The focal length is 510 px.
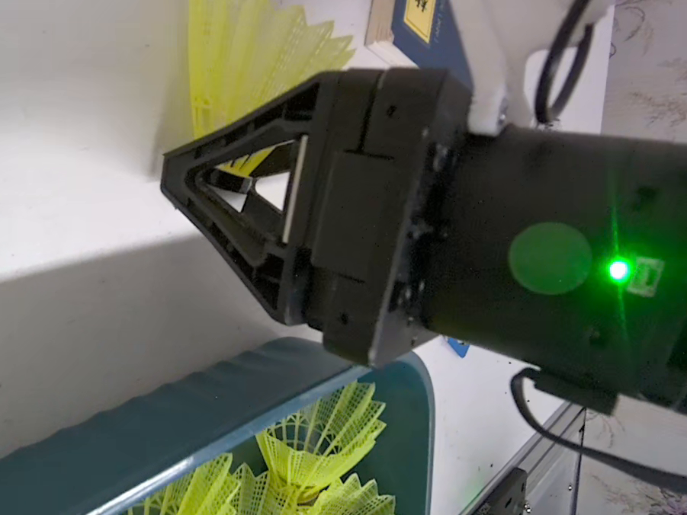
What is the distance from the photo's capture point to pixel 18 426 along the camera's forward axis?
153 millimetres

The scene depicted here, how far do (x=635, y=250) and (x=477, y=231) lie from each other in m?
0.03

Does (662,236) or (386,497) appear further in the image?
(386,497)

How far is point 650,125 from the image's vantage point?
695 mm

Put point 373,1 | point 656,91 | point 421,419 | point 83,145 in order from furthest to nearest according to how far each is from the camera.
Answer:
point 656,91
point 373,1
point 421,419
point 83,145

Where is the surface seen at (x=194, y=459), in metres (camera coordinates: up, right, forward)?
(-0.053, -0.041, 0.136)

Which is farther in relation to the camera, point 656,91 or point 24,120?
point 656,91

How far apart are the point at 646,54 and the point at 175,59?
0.63m

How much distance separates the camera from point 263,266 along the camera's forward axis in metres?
0.15

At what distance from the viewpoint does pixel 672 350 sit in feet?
0.43

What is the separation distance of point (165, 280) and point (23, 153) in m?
0.07

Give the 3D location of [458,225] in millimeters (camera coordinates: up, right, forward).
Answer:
(7, 27, 147)

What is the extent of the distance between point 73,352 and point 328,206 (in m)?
0.11

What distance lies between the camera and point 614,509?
80.0 centimetres

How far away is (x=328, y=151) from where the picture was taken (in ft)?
0.45

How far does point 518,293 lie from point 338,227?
0.146 ft

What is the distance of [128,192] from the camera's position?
179 millimetres

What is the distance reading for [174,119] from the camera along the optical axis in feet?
0.63

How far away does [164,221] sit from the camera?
0.638 feet

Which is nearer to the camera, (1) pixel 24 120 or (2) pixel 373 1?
(1) pixel 24 120

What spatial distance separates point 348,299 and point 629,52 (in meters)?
0.66

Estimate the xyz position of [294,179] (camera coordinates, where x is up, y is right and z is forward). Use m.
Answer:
(0.020, -0.014, 0.145)

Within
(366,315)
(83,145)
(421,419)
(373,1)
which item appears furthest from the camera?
(373,1)
